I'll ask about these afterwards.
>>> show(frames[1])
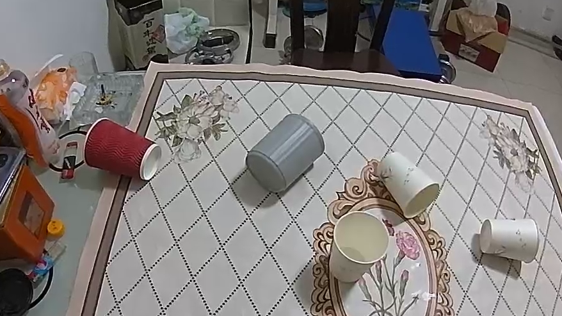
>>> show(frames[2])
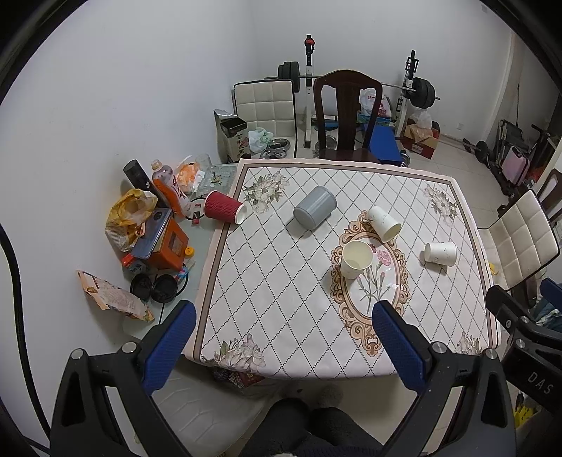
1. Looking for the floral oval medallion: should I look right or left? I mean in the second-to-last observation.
Right.
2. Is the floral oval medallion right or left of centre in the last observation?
Right.
